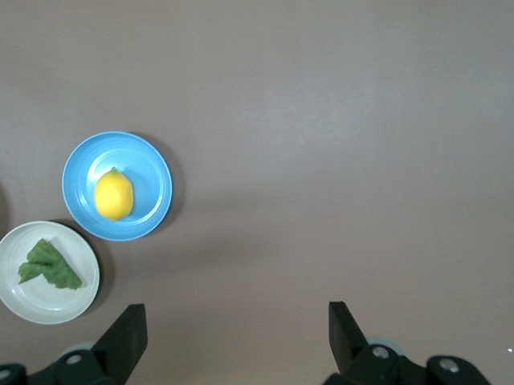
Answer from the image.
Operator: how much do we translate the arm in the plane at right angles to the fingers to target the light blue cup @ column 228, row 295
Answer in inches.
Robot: not in frame
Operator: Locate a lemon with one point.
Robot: column 114, row 195
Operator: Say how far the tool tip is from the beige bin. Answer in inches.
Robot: not in view
